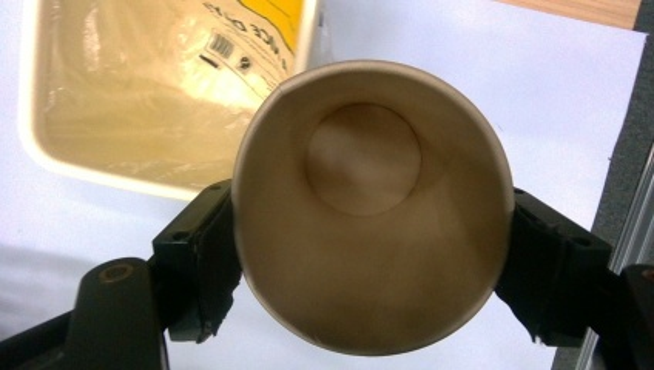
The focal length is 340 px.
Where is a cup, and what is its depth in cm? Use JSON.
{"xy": [370, 208], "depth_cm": 15.4}
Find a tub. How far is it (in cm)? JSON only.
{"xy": [153, 85], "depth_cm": 29.0}
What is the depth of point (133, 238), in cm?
34.5
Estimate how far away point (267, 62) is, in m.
0.309
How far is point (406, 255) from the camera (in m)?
0.108
